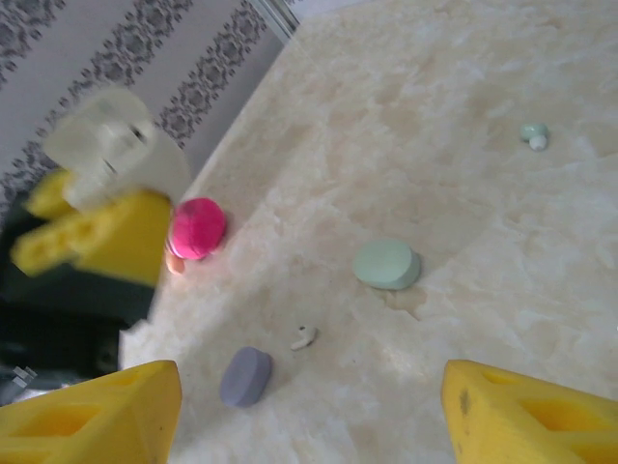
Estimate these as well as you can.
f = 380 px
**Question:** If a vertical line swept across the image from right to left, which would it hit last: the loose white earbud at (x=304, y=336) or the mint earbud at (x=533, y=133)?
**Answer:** The loose white earbud.

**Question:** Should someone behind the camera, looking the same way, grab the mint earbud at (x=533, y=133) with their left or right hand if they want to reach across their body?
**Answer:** Left.

